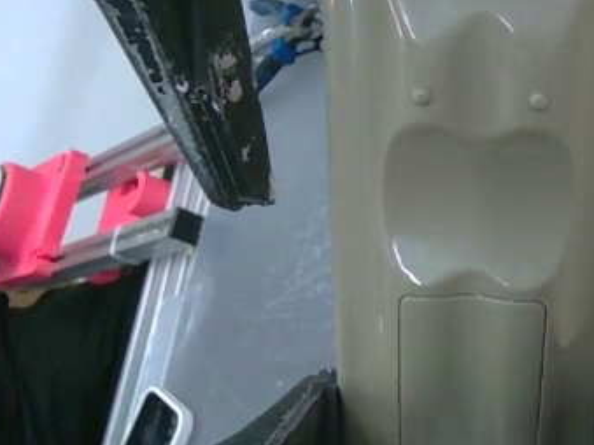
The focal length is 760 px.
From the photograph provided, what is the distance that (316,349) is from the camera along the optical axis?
0.538 meters

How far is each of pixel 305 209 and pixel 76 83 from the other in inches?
80.58

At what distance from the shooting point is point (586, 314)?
117 millimetres

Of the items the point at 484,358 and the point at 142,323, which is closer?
the point at 484,358

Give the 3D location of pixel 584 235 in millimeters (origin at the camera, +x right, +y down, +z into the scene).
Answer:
(44, 2, 112)

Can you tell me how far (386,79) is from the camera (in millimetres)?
111

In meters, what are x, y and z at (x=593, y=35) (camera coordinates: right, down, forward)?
(0.042, -0.027, 0.102)

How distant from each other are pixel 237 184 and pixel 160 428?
0.545 m

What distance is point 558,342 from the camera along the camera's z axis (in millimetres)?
118

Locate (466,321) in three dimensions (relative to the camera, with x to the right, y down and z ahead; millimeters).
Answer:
(27, 16, 119)

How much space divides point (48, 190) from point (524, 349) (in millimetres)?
890

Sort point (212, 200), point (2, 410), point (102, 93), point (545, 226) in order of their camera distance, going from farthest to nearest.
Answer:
1. point (102, 93)
2. point (2, 410)
3. point (212, 200)
4. point (545, 226)

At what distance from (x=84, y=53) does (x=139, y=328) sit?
1954 mm

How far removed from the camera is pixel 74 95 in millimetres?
2490

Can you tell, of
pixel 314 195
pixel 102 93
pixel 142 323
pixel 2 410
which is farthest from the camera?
pixel 102 93

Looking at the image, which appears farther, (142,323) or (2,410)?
(2,410)

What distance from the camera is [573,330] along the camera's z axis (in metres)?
0.118

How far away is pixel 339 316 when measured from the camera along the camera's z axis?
0.430ft

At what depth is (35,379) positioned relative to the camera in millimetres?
997

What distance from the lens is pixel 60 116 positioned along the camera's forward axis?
2458 millimetres

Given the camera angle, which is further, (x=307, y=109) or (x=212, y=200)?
(x=307, y=109)

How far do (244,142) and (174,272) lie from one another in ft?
2.052

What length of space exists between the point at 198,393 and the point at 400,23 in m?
0.568
